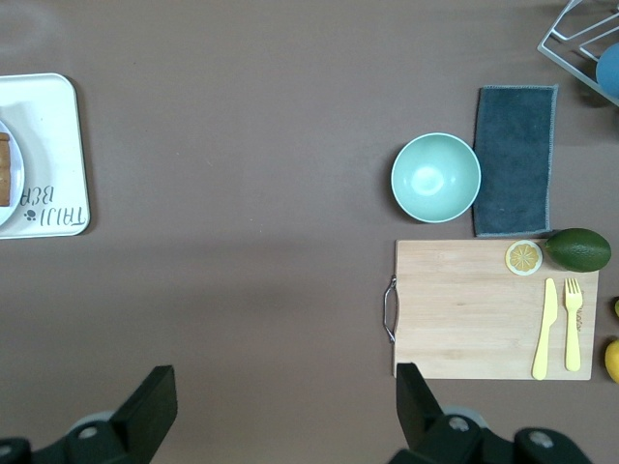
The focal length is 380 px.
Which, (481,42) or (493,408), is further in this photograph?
(493,408)

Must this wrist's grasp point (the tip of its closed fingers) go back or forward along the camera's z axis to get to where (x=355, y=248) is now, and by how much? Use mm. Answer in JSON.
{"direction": "forward", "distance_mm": 459}

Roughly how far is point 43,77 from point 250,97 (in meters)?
0.344

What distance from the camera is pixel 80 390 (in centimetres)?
66.4

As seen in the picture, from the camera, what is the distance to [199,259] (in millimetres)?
633

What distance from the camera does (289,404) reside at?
2.145 feet

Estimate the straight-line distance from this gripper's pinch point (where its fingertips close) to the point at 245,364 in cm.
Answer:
52.5

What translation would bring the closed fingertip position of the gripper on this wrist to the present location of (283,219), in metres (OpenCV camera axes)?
(-0.035, -0.082, 0.458)

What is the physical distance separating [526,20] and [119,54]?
64.8 centimetres

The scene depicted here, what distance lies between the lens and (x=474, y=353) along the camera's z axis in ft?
2.047

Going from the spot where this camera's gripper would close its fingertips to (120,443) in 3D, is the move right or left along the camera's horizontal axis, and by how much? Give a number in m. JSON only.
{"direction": "left", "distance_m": 0.042}

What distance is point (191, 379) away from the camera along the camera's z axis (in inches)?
25.79

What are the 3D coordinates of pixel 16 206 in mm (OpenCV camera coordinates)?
(-501, -46, 630)

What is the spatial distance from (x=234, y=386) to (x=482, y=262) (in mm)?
471

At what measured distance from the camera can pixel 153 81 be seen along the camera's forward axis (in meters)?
0.605

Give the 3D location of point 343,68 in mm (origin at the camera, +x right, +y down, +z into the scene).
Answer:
(51, -263, 593)

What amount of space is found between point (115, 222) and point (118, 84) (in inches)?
8.96

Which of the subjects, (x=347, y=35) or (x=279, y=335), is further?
(x=279, y=335)

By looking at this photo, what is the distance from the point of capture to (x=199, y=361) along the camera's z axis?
65.1 cm

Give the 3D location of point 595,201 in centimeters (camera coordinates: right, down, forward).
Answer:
(46.0, -5.2, 60.1)

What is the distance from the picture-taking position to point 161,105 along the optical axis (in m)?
0.608

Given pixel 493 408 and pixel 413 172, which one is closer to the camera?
pixel 413 172

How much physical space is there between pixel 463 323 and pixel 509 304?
0.080 metres

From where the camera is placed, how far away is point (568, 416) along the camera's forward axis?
63.7 centimetres

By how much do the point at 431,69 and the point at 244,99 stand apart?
302mm
